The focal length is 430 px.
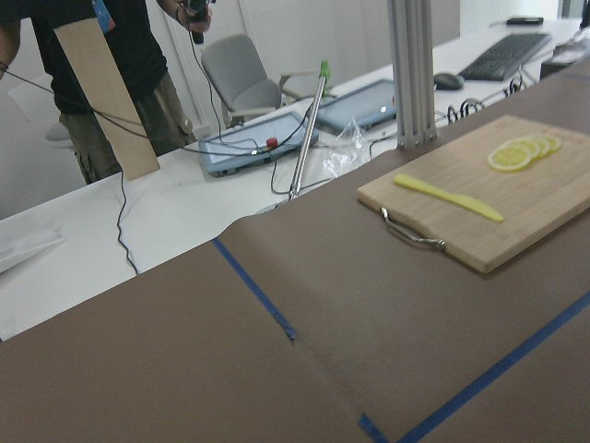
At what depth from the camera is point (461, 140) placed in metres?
0.74

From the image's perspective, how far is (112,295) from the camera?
604 mm

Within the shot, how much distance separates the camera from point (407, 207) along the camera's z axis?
0.64 m

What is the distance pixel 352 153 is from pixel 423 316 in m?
0.64

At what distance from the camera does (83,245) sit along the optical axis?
3.264 ft

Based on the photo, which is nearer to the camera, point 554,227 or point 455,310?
point 455,310

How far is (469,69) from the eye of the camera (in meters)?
1.30

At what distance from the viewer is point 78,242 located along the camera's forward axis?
1012mm

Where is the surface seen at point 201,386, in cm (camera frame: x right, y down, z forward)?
(-9.7, 16.7, 44.1)

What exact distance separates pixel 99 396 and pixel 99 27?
883 mm

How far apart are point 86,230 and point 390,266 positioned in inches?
32.08

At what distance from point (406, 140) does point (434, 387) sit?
0.44 metres

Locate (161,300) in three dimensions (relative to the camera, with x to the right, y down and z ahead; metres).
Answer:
(-0.181, 0.103, 0.581)

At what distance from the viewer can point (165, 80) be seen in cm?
144.7

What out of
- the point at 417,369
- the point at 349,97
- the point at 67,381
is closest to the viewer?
the point at 417,369

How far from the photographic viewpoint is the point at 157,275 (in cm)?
63.9

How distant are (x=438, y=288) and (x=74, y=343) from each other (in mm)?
450

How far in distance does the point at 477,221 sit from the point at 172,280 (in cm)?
43.3

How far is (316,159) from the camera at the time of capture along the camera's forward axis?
1.13 metres

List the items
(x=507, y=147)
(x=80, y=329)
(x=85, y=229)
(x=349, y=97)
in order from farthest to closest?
(x=349, y=97) → (x=85, y=229) → (x=507, y=147) → (x=80, y=329)

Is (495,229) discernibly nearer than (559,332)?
No

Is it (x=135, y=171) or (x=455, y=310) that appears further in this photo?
(x=135, y=171)

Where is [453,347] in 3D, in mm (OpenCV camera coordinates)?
(165, 129, 449)
